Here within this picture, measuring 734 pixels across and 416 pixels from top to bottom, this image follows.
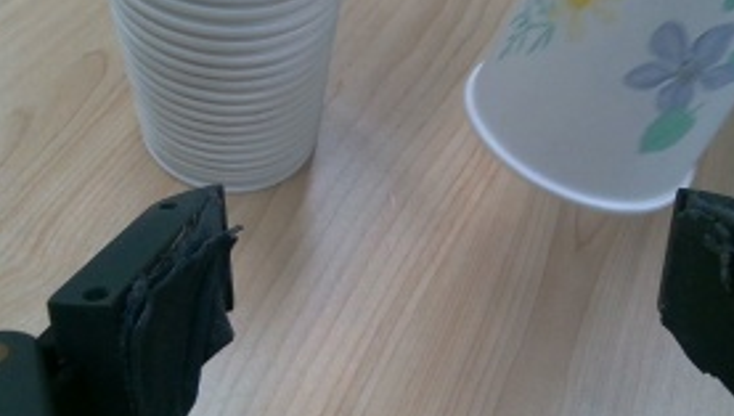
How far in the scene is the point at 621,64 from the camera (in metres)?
0.128

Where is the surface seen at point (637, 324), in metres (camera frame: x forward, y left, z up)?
(0.228, -0.110, -0.047)

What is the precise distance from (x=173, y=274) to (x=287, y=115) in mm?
128

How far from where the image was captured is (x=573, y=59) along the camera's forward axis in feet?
0.439

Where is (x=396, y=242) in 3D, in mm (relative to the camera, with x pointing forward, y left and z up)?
(229, -12, -14)

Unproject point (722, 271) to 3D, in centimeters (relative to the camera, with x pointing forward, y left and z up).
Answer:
(7.0, -4.4, -0.8)

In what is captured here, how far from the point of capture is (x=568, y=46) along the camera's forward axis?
0.134m

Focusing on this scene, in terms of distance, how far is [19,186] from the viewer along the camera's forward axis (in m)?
0.214

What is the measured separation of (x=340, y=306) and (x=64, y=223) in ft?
0.339

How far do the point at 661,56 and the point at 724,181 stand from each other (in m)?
0.195

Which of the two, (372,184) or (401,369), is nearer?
(401,369)

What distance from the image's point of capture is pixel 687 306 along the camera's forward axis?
0.258 ft

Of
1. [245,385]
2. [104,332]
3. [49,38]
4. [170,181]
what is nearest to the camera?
[104,332]

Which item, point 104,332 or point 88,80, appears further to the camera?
point 88,80

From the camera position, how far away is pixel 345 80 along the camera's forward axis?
270 millimetres

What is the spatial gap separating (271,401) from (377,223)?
8.0 cm

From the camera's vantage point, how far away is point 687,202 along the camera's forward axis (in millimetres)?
78

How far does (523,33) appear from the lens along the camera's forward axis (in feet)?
0.472

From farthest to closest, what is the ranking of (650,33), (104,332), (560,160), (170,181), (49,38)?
(49,38)
(170,181)
(560,160)
(650,33)
(104,332)

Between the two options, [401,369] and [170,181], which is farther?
[170,181]

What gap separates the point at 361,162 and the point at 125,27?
10.6 cm

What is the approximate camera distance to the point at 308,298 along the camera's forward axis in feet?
0.691
